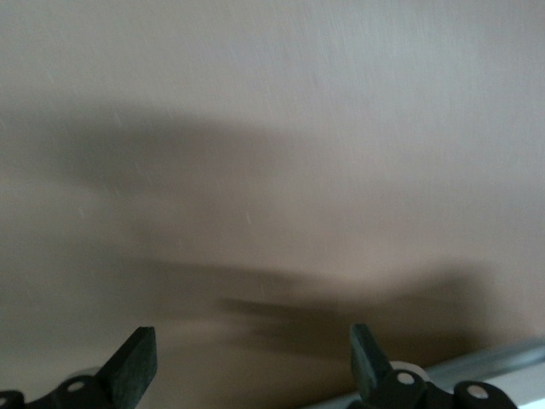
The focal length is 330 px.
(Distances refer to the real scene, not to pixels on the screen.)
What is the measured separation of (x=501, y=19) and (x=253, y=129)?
12.2 cm

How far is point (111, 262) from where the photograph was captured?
0.581 ft

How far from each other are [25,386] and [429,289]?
0.252 metres

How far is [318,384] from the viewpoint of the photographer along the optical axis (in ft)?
0.697

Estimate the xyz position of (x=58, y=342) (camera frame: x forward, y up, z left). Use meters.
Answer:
(0.193, -0.079, 0.128)

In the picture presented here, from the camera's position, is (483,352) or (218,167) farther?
(483,352)

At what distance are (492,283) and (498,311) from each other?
0.071ft

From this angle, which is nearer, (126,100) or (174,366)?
(126,100)

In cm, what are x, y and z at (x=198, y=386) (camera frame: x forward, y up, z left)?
(20.8, -11.3, 4.8)

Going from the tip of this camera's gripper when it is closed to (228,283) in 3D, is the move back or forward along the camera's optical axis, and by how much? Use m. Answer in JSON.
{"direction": "forward", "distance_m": 0.020}

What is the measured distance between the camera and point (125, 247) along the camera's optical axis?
0.573 ft

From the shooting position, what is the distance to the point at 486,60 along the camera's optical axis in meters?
0.153

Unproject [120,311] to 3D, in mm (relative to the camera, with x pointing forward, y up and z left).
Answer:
(188, -59, 88)

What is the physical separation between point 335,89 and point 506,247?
133mm

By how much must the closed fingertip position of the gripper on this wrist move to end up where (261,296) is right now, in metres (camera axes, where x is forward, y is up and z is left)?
(0.024, 0.012, -0.003)

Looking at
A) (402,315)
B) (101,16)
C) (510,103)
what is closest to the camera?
(101,16)

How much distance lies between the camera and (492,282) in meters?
0.193

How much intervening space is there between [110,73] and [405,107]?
0.138 meters

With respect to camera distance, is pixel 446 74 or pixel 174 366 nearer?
pixel 446 74

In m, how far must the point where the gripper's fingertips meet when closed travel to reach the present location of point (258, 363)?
0.053

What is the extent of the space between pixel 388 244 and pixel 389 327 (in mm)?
56

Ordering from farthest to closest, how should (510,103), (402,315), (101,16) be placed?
(402,315)
(510,103)
(101,16)

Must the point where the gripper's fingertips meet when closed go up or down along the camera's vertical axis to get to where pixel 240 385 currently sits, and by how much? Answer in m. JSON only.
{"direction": "down", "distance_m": 0.051}

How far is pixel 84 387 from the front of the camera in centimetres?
10.3

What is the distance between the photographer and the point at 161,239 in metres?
0.174

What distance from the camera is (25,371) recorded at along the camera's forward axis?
19.8cm

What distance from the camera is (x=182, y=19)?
14.1 centimetres
